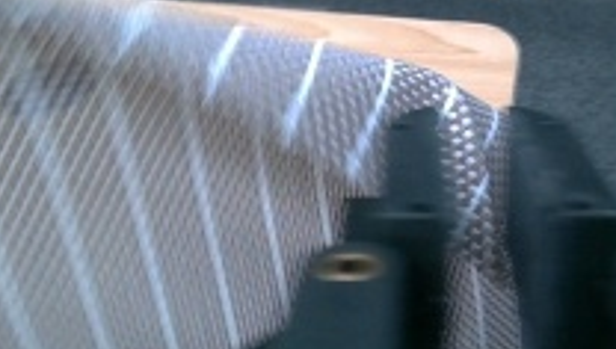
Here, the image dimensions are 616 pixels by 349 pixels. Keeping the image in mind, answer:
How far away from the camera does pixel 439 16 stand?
1.363m

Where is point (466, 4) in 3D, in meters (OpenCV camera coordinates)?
(0.353, -0.380, 1.374)

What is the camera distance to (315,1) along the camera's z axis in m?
1.464

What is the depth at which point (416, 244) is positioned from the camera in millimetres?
75

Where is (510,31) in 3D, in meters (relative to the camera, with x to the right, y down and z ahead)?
(0.430, -0.305, 1.299)

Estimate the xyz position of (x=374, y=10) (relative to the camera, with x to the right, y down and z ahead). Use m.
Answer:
(0.151, -0.369, 1.412)

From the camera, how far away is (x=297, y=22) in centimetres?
38.0

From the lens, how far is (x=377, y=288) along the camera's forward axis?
0.220ft

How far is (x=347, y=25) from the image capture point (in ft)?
1.213

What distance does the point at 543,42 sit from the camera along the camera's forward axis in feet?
4.123

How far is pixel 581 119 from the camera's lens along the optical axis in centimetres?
111.2

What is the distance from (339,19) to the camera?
1.231ft
